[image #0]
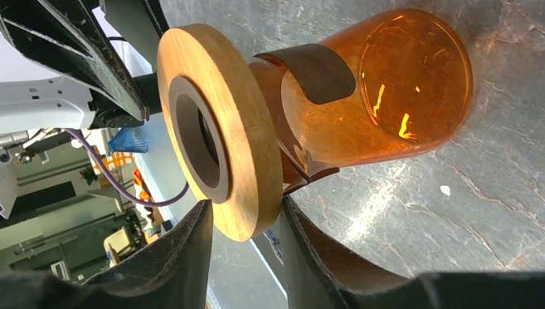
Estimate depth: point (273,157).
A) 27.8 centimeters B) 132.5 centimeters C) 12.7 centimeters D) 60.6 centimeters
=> C
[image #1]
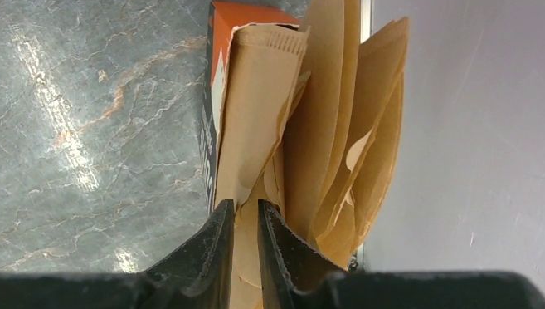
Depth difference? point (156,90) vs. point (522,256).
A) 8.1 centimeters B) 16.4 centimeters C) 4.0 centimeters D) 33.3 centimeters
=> A
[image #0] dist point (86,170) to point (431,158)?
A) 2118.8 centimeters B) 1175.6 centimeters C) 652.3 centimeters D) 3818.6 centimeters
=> C
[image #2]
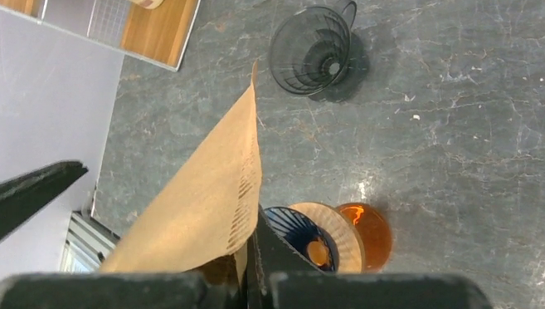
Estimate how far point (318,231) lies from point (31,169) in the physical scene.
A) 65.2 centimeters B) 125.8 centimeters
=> A
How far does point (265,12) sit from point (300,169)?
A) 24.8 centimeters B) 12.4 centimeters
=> A
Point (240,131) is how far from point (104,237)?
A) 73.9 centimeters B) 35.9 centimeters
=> A
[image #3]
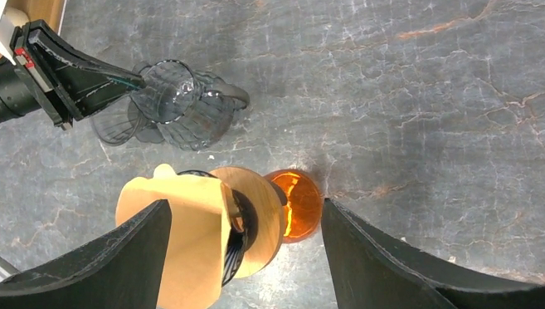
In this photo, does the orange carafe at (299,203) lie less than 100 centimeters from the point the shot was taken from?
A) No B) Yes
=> B
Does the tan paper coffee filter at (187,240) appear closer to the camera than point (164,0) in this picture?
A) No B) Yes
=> B
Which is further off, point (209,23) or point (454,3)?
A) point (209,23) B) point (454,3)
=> A
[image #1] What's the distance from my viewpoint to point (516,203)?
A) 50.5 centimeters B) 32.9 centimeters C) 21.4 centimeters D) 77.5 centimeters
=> C
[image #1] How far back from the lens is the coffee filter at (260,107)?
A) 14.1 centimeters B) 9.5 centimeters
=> A
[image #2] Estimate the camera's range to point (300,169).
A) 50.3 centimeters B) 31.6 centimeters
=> A
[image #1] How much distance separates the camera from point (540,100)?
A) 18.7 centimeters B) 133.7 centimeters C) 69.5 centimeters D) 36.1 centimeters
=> A
